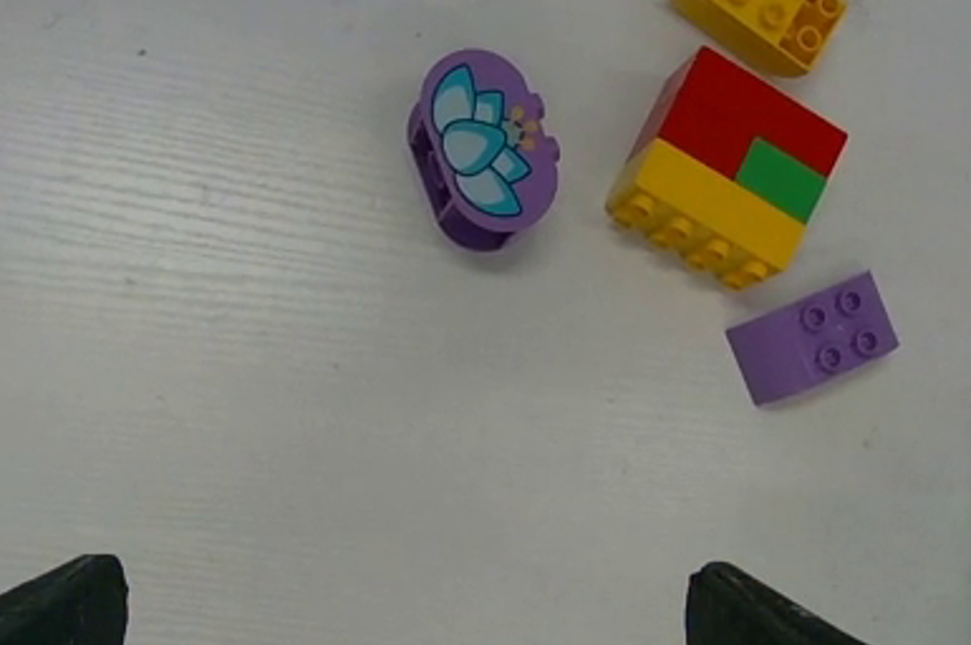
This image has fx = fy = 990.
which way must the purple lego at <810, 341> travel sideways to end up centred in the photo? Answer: left
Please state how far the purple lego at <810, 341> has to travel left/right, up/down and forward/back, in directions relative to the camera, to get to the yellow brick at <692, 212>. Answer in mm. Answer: left 48, up 42, back 19
